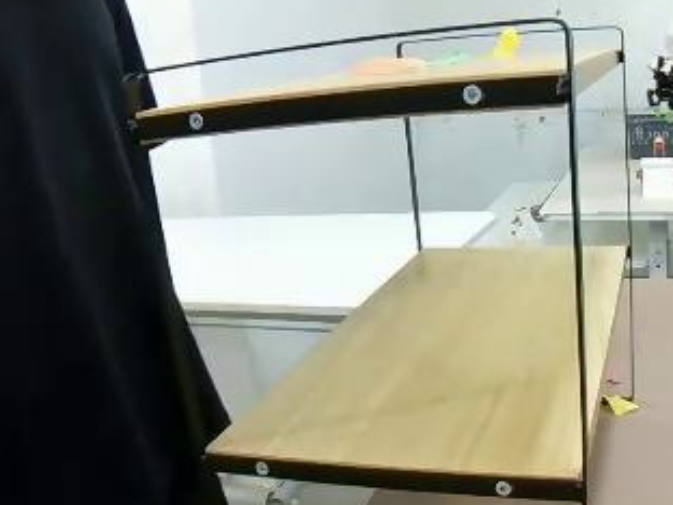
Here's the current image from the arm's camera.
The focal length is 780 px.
Prompt: Depth to the shelf at (451, 365), please. I need it in m.
Response: 0.470

Prompt: How far does point (55, 165) lie from the point of view of this shot, in m?
Response: 0.623

Prompt: Could you estimate how much farther point (587, 270) is from the camera than point (395, 104), in m?
Response: 0.300

Prompt: Checking: how far is point (171, 469) from my camera right now, in m?
Response: 0.720

Prompt: Judging from the image, how far is the shelf at (451, 365) from point (587, 270), in m?
Response: 0.201

Prompt: What distance separates point (570, 346) from the camera, in m?
Response: 0.475

